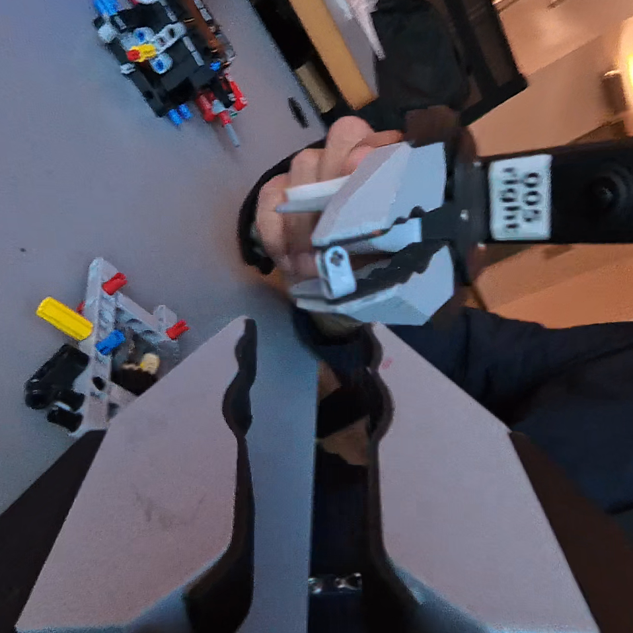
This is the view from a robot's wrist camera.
Prompt: How far off is the grey frame assembly at [116, 345] from whoever took this picture in centimetres?
Response: About 17.6cm.

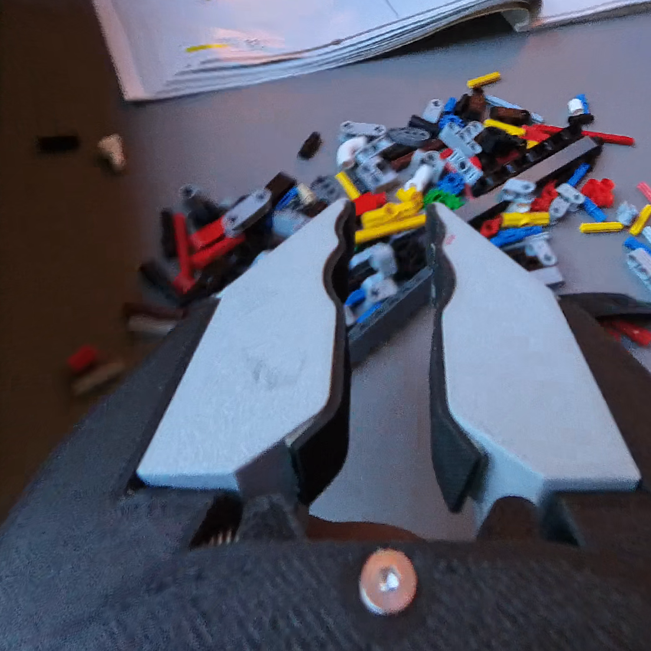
Prompt: How far off is the surface at [169, 397] from whoever took this picture in centimetres?
Response: About 8.1cm.

